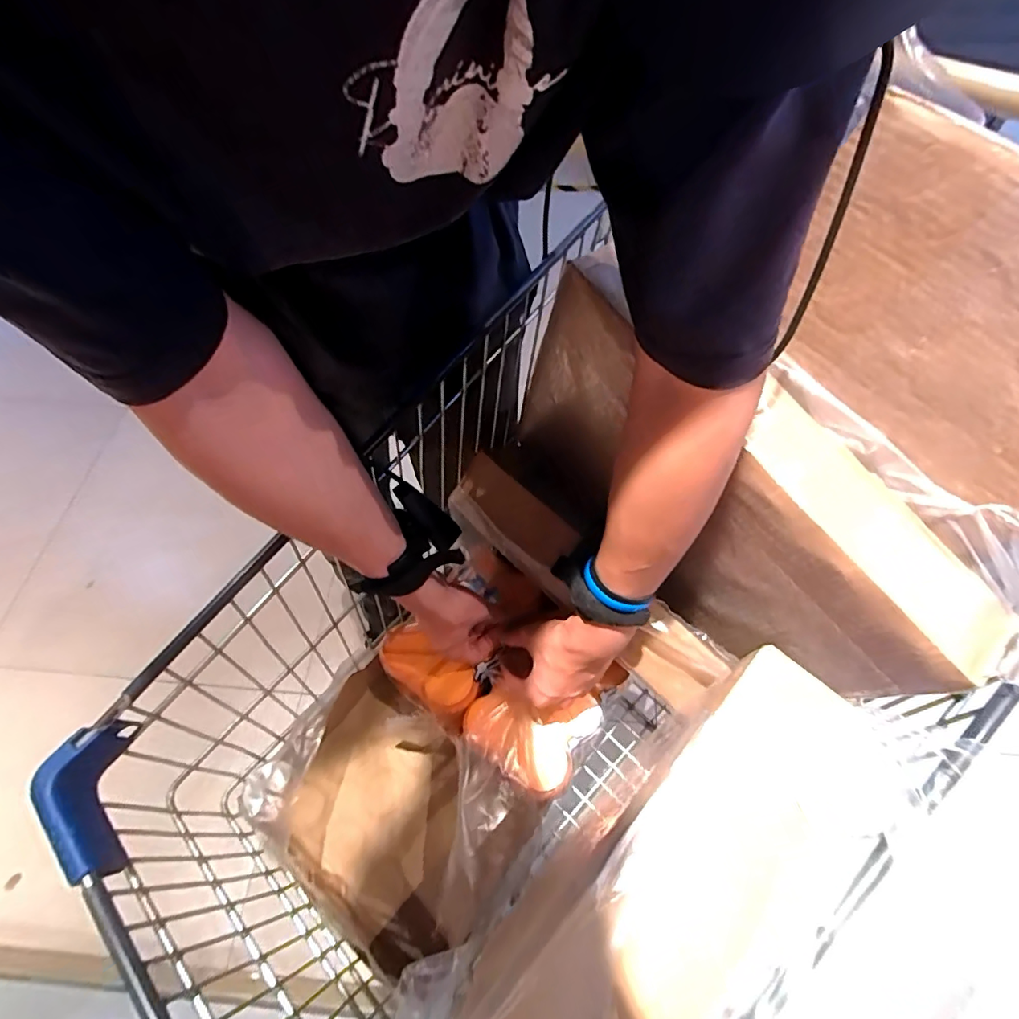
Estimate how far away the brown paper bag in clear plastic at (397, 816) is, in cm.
55.1
